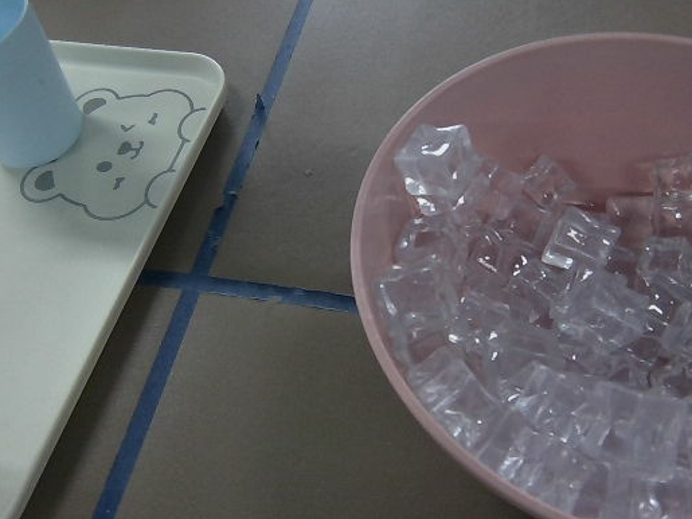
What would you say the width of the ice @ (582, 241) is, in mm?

24 millimeters

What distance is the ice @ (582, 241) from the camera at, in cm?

26.6 centimeters

